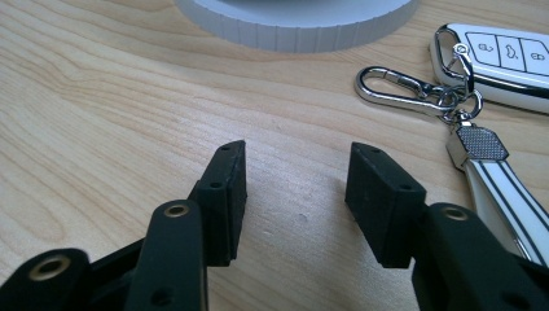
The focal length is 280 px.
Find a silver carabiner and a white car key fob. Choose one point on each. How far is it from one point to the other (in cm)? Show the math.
Silver carabiner: at (435, 101), depth ≈ 13.0 cm
White car key fob: at (508, 52), depth ≈ 12.8 cm
Offset across the image ≈ 3.9 cm
Depth offset = 13.0 - 12.8 = 0.2 cm
Distance = √(offset across the image² + depth offset²) = √(3.9² + 0.2²) = 3.9 cm
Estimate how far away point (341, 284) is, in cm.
9.4
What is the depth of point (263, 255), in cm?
9.8
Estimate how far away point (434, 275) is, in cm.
6.1
